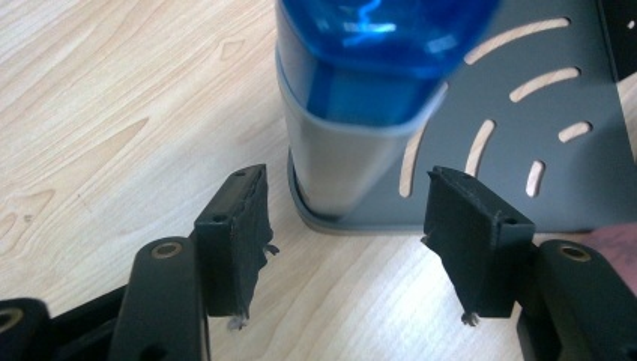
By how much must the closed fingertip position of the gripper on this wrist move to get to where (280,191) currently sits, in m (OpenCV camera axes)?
(-0.034, 0.001, 0.092)

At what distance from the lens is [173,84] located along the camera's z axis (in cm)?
22.0

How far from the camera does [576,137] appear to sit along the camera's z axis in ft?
0.701

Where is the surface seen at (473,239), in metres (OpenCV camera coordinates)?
(0.040, 0.015, 0.082)

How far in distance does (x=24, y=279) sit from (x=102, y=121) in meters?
0.105

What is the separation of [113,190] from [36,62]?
11.0cm

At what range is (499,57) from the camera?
0.743 ft

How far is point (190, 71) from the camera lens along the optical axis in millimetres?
223

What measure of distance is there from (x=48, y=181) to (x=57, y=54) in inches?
3.55

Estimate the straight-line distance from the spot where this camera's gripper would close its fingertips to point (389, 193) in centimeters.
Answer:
9.7

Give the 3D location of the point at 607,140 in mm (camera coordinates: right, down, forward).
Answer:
(192, -26, 213)

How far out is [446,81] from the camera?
0.220m

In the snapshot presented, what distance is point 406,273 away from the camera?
0.637 ft

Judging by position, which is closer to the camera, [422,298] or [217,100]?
[422,298]

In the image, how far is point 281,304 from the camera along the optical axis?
0.189 metres

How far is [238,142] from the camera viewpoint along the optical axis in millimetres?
212

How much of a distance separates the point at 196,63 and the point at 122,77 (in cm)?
5.1

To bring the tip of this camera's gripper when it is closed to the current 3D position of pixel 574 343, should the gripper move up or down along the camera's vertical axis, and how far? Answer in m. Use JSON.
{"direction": "down", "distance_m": 0.020}

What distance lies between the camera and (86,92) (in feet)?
0.717

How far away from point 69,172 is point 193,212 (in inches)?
3.36

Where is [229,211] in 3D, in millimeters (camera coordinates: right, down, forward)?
(-21, 7, 78)

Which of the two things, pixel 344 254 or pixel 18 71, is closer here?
pixel 344 254

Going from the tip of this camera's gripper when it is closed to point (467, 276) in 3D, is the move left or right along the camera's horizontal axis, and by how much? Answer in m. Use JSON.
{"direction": "right", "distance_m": 0.029}

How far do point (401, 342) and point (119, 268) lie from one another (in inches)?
6.76

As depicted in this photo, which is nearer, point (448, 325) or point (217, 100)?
point (448, 325)
